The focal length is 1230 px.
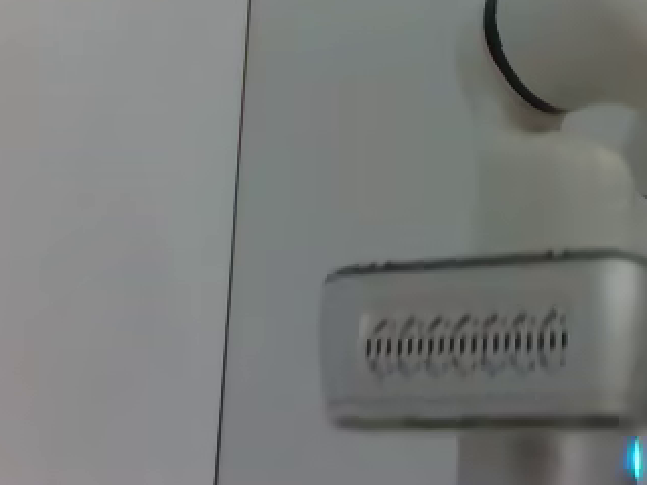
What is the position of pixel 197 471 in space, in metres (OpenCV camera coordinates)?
(-0.099, 0.182, 1.004)

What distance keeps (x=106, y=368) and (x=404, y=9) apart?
1.284 ft

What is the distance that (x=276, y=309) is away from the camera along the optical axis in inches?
40.57

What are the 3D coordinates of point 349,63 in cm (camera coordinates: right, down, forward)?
(2.2, -15.2, 104.2)

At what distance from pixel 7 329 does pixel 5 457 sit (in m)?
0.077

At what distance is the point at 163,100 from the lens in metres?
0.955

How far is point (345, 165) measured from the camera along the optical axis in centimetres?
103.0

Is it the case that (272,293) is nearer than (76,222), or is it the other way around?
(76,222)

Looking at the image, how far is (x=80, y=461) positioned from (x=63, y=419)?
1.44 inches

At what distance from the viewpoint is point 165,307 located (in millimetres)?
954

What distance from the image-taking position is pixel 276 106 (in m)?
1.056

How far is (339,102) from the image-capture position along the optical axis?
104.0 centimetres

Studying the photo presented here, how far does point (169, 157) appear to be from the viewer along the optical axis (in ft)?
3.149

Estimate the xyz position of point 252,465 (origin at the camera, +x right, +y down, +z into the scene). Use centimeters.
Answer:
(-5.7, 18.1, 102.4)

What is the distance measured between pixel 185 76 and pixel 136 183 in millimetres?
114

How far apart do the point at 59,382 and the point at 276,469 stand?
249mm

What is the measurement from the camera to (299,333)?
1022 mm

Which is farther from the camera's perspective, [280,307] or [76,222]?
[280,307]

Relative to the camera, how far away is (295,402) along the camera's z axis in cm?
101.8

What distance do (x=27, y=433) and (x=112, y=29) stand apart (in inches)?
11.37
